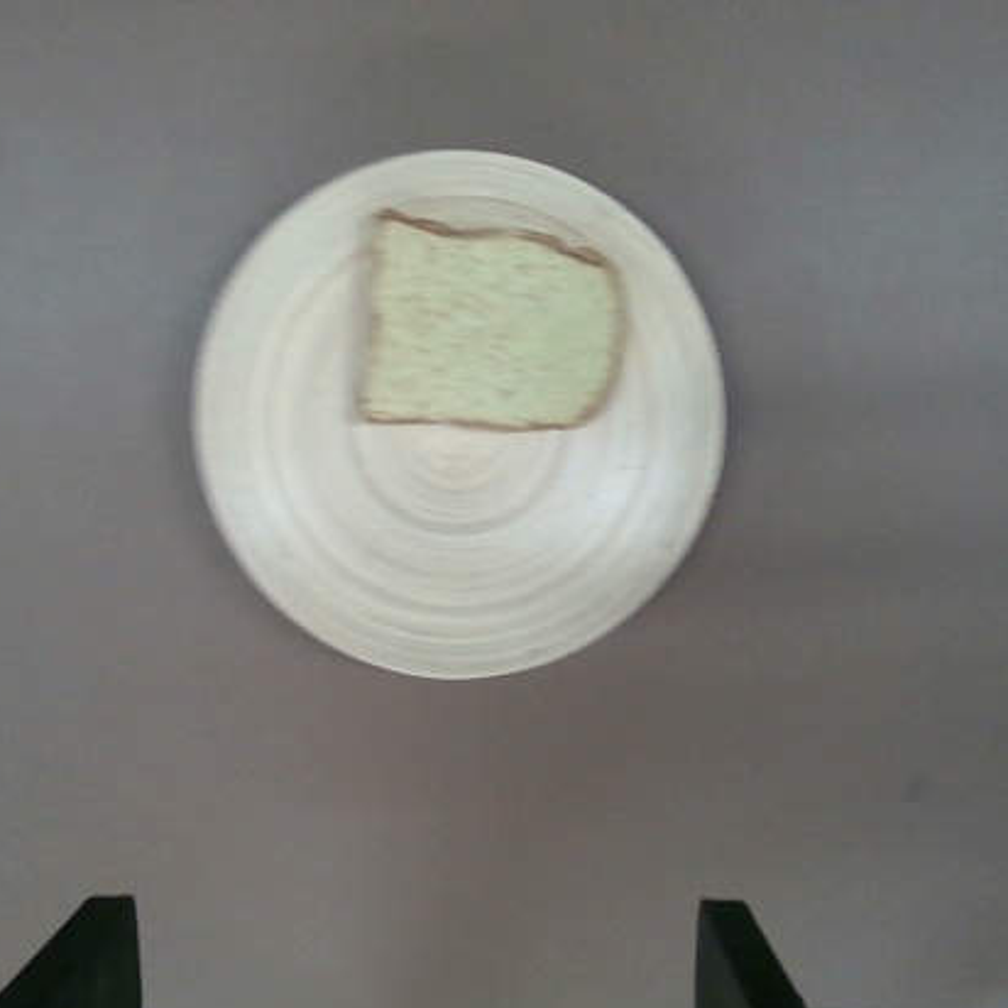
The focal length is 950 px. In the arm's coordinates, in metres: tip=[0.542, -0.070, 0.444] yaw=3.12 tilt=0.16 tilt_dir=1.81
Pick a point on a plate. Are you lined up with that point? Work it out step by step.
Plate: at (451, 551)
Going straight down, the gripper lands at: (431, 529)
Offset right in the picture ≈ 0.012 m
Offset up in the picture ≈ -0.014 m
Picture right, in the arm's axes = (cos(yaw), sin(yaw)) = (cos(3.12), sin(3.12)) = (-1.000, 0.022)
Picture up, in the arm's axes = (-sin(yaw), cos(yaw)) = (-0.022, -1.000)
Move = offset right × picture right + offset up × picture up = 0.012 × (-1.000, 0.022) + (-0.014) × (-0.022, -1.000) = (-0.012, 0.014) m
Target = tip + move = (0.542, -0.070) + (-0.012, 0.014) = (0.530, -0.056) m
Length of the move = √((-0.012)² + 0.014²) = 0.018 m
Lined up (within 0.02 m)? 0.018 < 0.02, so yes
